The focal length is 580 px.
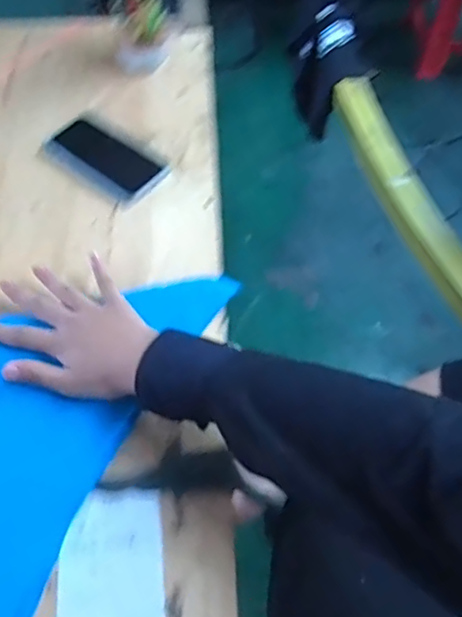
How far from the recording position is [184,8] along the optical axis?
778mm

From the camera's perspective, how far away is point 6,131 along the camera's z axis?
2.198 feet

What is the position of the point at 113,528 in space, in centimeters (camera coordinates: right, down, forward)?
(-9.1, 16.9, 45.0)

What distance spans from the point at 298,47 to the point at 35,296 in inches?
31.65

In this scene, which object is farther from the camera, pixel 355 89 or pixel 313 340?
pixel 313 340

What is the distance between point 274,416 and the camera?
39.6cm

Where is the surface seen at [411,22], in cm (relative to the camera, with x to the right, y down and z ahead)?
(63.3, -100.2, 203.2)

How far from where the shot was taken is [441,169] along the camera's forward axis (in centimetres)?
178.6

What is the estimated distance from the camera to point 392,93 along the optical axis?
2.026 m

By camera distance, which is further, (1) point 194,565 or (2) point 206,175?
(2) point 206,175

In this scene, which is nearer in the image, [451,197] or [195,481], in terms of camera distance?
[195,481]

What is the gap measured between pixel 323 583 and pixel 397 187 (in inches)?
19.72

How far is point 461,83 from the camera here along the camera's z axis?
192.7 centimetres

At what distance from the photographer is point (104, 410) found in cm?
47.6

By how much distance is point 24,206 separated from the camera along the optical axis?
620 millimetres

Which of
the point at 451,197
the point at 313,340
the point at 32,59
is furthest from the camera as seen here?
the point at 451,197

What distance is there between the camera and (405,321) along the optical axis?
141.0cm

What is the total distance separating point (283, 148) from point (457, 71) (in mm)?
714

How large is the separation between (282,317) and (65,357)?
3.247 feet

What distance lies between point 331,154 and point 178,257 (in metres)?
1.172

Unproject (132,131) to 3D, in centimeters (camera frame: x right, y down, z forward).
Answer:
(-11.6, -20.8, 67.3)

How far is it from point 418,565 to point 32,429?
294 mm

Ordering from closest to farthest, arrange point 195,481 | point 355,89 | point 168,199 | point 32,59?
point 195,481
point 168,199
point 32,59
point 355,89
